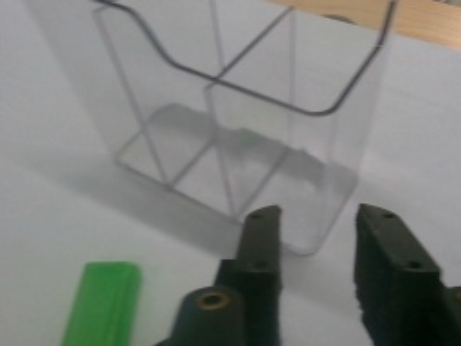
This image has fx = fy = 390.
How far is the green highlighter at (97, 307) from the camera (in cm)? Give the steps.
True size ≈ 2.4 cm
Edges: (74, 302), (134, 315)
Size in pixels = sqrt((134 - 74)^2 + (315 - 302)^2) = 61 px
Depth = focal length * true size / size in pixels = 390 * 2.4 / 61 = 15.3 cm
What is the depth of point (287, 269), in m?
0.182
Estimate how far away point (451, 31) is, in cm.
31.4
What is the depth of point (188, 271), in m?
0.182
